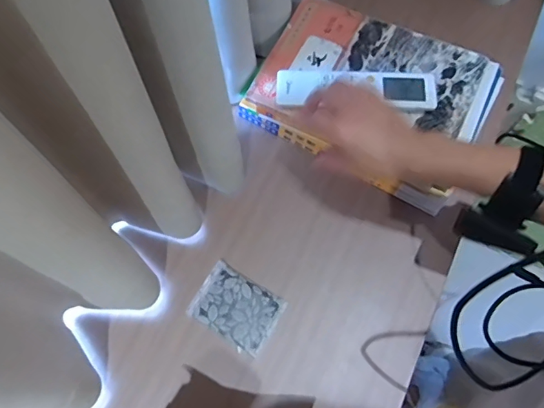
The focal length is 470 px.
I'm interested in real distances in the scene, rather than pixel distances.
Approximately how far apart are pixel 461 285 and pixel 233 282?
1023 millimetres

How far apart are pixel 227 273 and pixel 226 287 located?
1.8 cm

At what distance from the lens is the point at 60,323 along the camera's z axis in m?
0.545

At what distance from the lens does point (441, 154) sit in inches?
17.69

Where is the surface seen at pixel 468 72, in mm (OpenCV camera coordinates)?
(247, -165, 604)

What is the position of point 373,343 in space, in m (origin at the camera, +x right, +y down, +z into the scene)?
(0.121, 0.167, 0.569)

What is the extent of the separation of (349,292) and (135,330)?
267 mm

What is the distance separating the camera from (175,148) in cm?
55.7

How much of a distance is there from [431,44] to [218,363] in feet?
1.583

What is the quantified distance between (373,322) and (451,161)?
22.9cm

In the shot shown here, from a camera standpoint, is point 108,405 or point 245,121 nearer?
point 108,405

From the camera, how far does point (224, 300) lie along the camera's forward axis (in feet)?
1.866

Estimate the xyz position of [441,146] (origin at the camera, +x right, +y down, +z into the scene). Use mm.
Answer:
(159, -54, 452)

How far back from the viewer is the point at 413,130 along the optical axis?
47.4cm

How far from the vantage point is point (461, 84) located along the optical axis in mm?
598

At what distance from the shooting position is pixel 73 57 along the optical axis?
29.0 cm

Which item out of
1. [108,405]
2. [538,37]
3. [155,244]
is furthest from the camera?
[538,37]

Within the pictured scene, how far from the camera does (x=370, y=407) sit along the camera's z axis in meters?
0.535

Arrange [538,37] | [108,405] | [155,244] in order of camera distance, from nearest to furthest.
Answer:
[108,405]
[155,244]
[538,37]

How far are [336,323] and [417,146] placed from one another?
0.801 ft

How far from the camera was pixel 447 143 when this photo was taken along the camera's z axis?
1.479ft

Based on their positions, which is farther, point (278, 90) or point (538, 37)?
point (538, 37)
